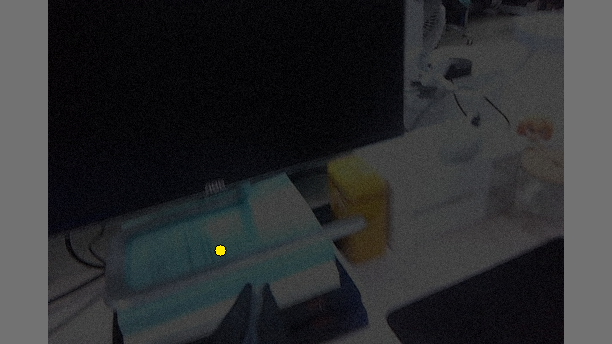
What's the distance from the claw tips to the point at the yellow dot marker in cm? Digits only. 42.7
